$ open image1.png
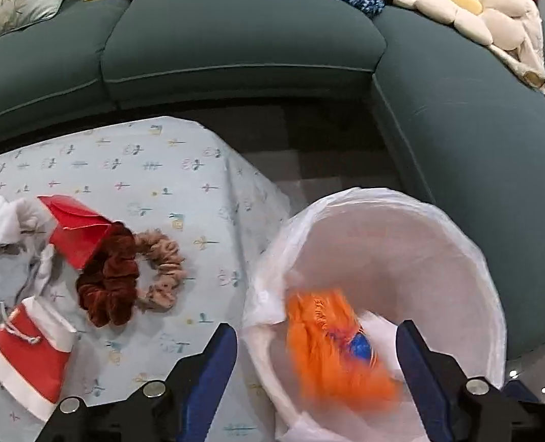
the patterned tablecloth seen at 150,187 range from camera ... 12.3 in
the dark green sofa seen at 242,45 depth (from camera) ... 25.1 in
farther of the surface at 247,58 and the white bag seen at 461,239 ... the surface at 247,58
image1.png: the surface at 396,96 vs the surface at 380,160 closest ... the surface at 396,96
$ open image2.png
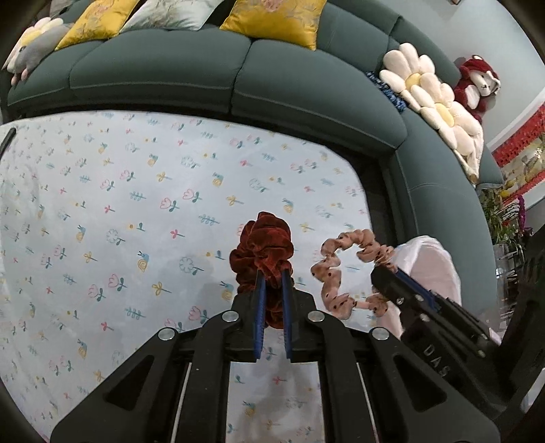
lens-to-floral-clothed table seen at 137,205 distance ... 8.4 in
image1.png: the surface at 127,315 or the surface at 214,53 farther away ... the surface at 214,53
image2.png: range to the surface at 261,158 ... 11.8 in
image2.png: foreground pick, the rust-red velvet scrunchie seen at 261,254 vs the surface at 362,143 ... the rust-red velvet scrunchie seen at 261,254
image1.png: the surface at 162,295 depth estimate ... 9.7 in
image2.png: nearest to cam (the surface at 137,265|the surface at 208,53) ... the surface at 137,265
